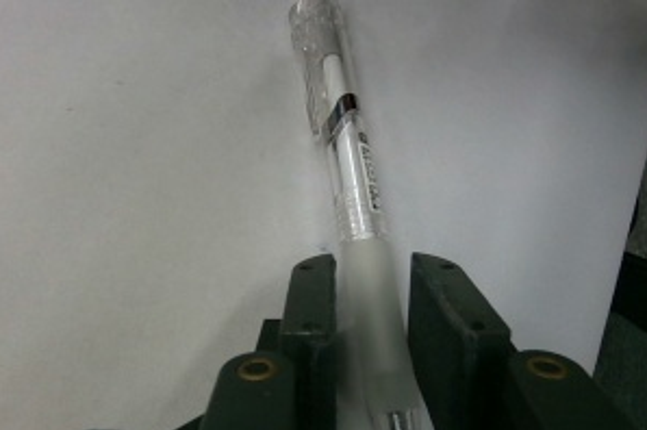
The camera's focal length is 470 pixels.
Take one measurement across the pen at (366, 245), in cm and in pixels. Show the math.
Real size ≈ 1.1 cm
Opposite edges: (342, 250), (387, 241)
Apparent size = √((387 − 342)² + (250 − 241)²) = 46 px
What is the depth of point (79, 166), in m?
0.13
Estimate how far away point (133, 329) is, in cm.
10.9
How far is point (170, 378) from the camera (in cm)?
10.5
